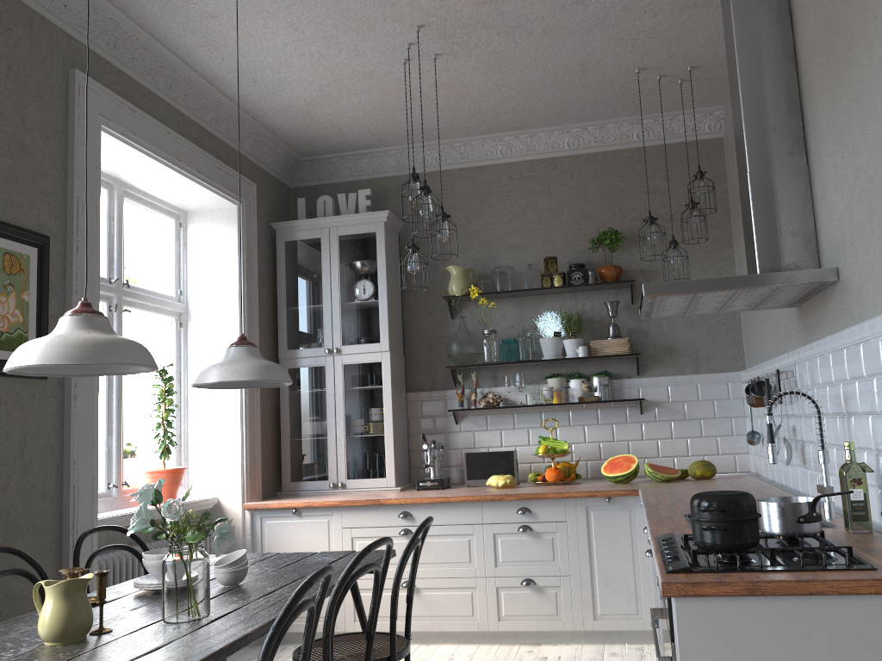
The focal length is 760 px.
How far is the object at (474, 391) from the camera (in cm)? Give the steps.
Endpoints: (474, 370), (474, 408)
Real size ~ 26.5 cm
Size in pixels = 408 - 370 = 38 px
Depth = focal length * real size / size in pixels = 760 * 26.5 / 38 = 530.0 cm
